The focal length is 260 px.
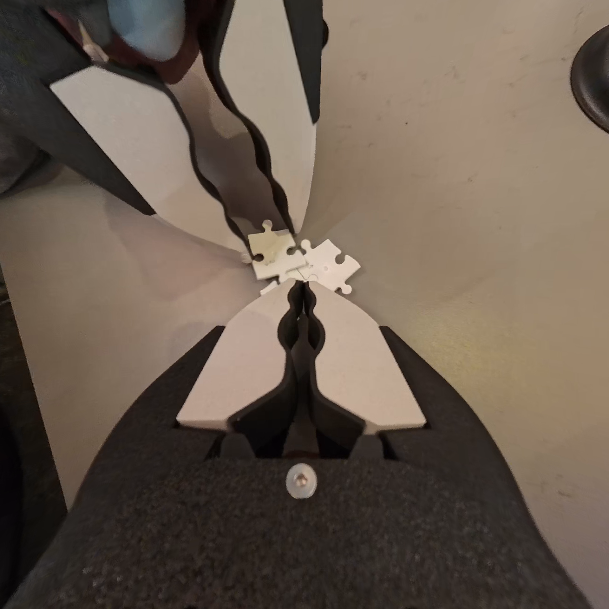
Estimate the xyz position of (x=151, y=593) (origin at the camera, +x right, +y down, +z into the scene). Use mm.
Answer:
(-22, 42, 37)

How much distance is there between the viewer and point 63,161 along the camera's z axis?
77 millimetres

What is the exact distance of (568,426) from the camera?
0.398 ft

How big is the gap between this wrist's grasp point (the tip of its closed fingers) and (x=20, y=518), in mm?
286

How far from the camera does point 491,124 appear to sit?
0.154 meters

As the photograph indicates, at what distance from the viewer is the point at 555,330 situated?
5.11 inches

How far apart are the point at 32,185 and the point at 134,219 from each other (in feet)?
0.289

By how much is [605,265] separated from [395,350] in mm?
140

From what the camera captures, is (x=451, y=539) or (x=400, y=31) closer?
(x=451, y=539)

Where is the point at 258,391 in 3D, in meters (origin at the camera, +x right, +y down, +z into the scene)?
(-0.013, 0.024, 0.070)

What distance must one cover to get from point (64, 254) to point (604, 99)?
0.337 m

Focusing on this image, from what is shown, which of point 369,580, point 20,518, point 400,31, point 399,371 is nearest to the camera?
point 369,580

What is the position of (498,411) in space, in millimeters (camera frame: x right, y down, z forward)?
(96, 53, 126)

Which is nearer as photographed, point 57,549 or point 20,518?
point 57,549

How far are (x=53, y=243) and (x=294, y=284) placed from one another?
0.175 meters

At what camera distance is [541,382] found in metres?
0.126

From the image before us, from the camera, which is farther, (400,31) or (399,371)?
(400,31)

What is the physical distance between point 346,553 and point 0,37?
12.8cm

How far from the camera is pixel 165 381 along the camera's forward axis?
7.3 centimetres

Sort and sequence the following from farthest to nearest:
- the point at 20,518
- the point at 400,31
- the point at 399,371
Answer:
the point at 20,518, the point at 400,31, the point at 399,371

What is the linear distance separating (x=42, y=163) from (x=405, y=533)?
288mm

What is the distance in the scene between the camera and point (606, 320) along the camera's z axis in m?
0.128

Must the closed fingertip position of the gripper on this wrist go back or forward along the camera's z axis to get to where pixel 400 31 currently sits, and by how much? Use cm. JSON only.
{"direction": "forward", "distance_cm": 3.0}

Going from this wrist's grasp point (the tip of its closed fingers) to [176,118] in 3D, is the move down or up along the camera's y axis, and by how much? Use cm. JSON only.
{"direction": "up", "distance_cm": 4.9}

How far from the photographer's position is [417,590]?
3.8 cm

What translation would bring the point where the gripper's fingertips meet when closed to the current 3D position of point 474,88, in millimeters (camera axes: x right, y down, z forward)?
(107, -124, 17)

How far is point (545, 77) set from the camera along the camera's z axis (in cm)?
15.5
